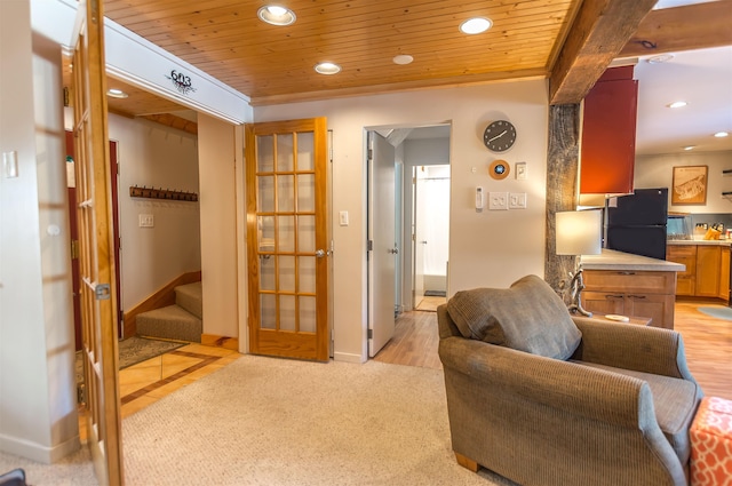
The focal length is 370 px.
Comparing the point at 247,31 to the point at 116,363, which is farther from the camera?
the point at 247,31

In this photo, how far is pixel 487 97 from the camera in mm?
2791

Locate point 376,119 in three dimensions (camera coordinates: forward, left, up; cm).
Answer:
(305, -9, 101)

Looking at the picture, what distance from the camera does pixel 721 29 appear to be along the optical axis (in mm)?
1987

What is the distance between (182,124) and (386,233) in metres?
2.75

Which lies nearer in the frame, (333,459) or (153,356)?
(333,459)

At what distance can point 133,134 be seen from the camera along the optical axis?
3.88m

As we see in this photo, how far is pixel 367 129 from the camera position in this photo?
10.3ft

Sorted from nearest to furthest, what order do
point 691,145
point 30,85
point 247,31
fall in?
1. point 30,85
2. point 247,31
3. point 691,145

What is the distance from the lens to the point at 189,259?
4559 millimetres

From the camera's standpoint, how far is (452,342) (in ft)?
5.74

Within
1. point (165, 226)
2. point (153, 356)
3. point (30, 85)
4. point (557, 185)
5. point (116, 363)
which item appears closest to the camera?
point (116, 363)

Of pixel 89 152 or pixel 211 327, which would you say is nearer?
pixel 89 152

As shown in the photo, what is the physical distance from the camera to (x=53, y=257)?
1.81 m

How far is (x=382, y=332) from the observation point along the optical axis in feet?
11.6

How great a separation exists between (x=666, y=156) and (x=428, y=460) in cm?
668

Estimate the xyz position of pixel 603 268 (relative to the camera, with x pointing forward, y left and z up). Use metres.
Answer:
(2.89, -1.83, -0.19)

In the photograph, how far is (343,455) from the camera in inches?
75.2

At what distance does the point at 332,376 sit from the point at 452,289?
115 centimetres

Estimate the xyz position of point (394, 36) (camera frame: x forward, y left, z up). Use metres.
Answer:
(2.18, -0.16, 1.21)

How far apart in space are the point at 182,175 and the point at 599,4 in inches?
169

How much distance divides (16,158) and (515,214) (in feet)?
9.66

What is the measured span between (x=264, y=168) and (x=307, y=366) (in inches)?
68.6
